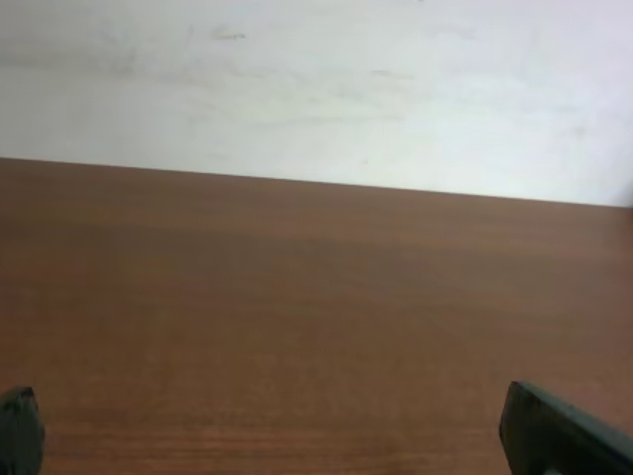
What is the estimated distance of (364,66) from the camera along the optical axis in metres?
0.570

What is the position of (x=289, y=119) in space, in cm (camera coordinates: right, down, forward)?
(-3.5, -14.7, 59.6)

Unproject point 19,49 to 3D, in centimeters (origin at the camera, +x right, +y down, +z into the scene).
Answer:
(-34.3, -21.8, 52.1)

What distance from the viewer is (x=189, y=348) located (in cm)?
33.9

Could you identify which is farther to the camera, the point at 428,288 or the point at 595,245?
the point at 595,245

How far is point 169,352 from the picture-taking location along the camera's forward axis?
1.088 ft

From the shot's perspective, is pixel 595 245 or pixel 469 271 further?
pixel 595 245

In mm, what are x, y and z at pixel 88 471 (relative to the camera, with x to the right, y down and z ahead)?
(-123, 127, 246)

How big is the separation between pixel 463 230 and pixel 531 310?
0.145 meters

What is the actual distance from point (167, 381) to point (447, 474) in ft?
0.598

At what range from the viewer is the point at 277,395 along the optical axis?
0.314 meters

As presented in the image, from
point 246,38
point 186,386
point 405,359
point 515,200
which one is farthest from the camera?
point 515,200

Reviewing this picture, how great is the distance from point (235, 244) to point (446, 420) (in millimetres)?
254

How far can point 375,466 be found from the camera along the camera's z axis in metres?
0.279

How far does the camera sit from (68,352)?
31.6 cm

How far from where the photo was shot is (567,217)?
2.106 ft

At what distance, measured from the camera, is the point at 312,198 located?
59.3 cm

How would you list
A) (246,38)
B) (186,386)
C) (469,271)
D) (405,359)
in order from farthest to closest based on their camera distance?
(246,38) > (469,271) > (405,359) > (186,386)

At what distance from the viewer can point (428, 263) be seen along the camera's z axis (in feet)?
1.625

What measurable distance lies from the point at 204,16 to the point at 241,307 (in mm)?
341

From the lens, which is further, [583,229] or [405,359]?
[583,229]

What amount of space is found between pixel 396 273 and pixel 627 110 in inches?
15.78

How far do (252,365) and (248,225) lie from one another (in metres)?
0.208
